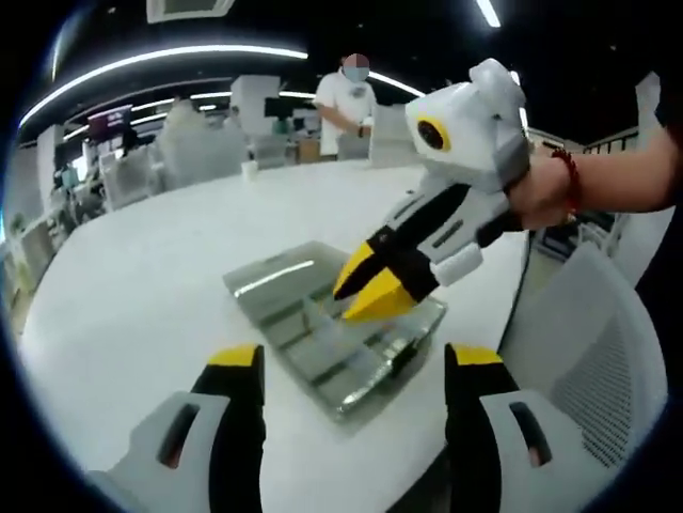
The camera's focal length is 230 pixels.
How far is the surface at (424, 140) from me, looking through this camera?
Roughly 12.9 centimeters from the viewpoint.

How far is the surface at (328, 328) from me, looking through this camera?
Roughly 20.6 centimeters from the viewpoint.

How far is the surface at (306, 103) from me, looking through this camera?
Roughly 431.1 centimeters from the viewpoint.

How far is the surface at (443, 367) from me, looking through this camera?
Roughly 20.9 centimeters from the viewpoint.

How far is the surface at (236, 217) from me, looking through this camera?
Roughly 52.0 centimeters from the viewpoint.

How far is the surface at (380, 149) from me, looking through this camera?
Roughly 115.8 centimeters from the viewpoint.

